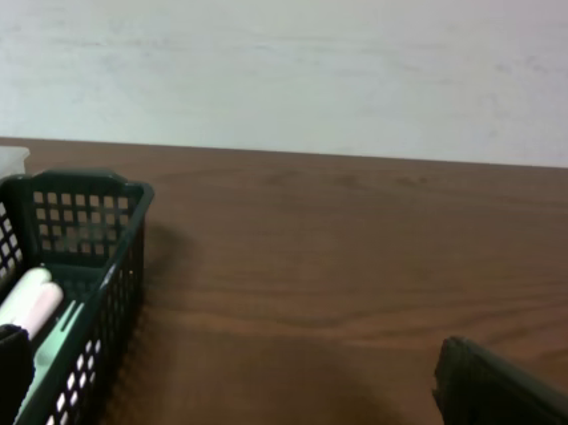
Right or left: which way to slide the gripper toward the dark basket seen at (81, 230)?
left
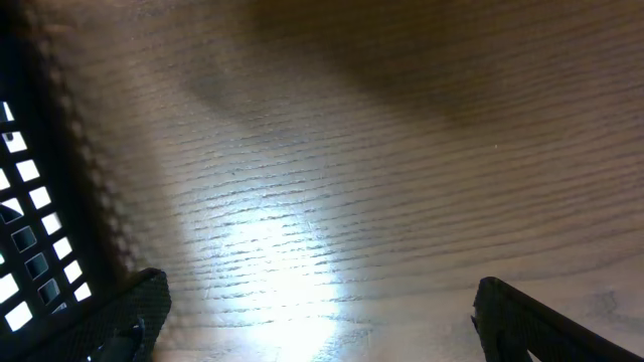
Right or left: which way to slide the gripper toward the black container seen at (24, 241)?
left
